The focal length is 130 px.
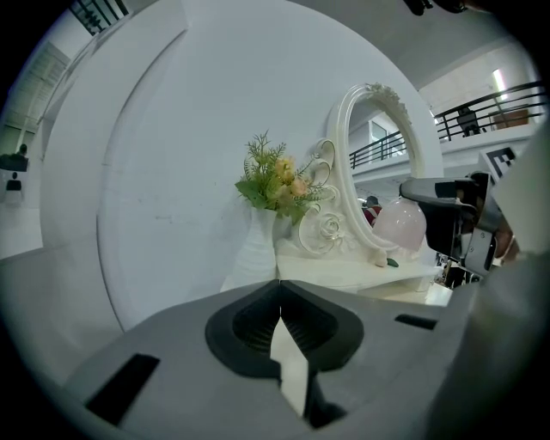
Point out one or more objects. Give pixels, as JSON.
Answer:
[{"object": "pink container", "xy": [400, 225]}]

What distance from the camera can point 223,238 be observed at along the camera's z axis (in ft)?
1.093

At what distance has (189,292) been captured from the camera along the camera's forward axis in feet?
1.083

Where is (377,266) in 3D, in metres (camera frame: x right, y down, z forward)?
(0.321, 0.152, 0.336)

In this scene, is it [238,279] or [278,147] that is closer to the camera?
[238,279]

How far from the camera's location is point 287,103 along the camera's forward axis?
0.321 meters

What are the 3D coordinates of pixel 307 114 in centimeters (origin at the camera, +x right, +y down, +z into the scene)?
(9.6, -32.3, 33.1)

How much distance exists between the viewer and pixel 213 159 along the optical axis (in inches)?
12.26

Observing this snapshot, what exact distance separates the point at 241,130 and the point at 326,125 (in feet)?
0.856

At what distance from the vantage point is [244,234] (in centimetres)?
33.9

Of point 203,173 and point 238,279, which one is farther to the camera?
point 203,173

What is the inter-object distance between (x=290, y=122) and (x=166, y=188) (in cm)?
40.7

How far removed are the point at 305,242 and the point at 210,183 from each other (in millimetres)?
292

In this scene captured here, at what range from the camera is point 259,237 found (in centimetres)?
26.6

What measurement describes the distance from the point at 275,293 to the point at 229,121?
0.419 m

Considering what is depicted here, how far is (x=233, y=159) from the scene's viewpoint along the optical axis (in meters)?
0.319

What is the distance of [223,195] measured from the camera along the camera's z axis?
1.064ft

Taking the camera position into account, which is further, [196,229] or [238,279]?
[196,229]
